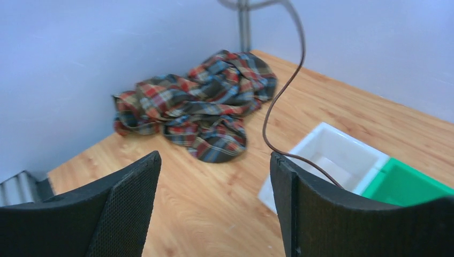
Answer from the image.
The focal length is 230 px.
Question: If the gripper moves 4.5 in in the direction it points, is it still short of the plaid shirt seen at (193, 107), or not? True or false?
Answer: true

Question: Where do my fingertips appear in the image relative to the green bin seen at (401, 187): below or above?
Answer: above

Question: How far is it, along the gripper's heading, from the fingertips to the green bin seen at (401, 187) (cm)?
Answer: 8.2 cm

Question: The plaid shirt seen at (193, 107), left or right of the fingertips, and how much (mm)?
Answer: 66 mm left

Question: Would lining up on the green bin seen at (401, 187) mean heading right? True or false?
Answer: true

